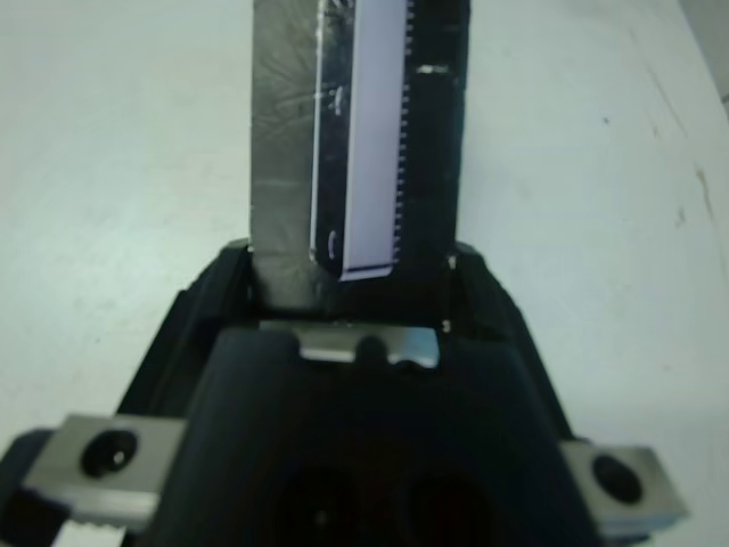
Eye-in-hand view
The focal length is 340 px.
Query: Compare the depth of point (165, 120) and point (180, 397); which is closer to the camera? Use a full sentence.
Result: The nearer to the camera, of point (165, 120) and point (180, 397), is point (180, 397).
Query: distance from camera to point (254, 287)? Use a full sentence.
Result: Point (254, 287) is at a depth of 3.7 inches.
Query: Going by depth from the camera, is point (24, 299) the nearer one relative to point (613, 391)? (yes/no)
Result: yes
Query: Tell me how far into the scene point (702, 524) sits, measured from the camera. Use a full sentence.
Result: Point (702, 524) appears at a camera distance of 4.5 inches.
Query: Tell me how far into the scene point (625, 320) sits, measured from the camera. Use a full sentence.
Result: From where the picture was taken, point (625, 320) is about 5.1 inches away.
